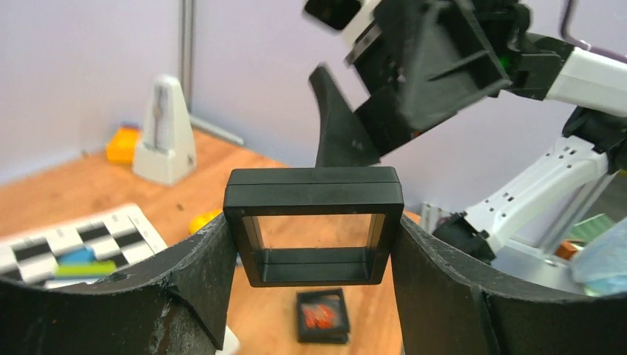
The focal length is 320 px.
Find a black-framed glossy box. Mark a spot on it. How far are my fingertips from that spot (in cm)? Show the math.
Where the fingertips would meet: at (316, 218), depth ≈ 14.9 cm
Black-framed glossy box: at (305, 191), depth ≈ 12.3 cm
Forward = object depth - fingertip depth = 12.3 - 14.9 = -2.6 cm
Right of the fingertips ≈ -0.4 cm
Down from the fingertips ≈ -1.3 cm
Total distance = √(forward² + right² + down²) = √((-2.6)² + (-0.4)² + (-1.3)²) = 2.9 cm
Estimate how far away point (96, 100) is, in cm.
68.3
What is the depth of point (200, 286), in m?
0.09
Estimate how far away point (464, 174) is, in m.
0.77
